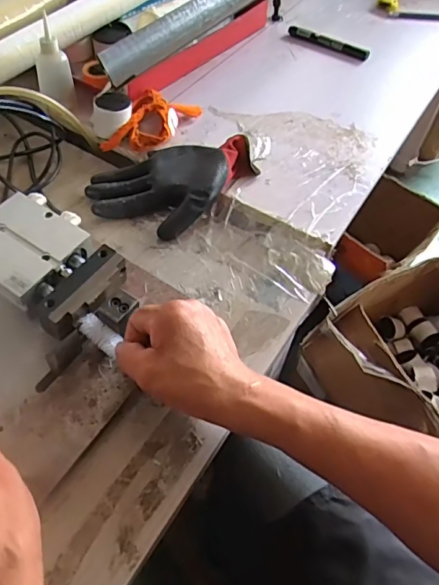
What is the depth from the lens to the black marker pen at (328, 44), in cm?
78.4
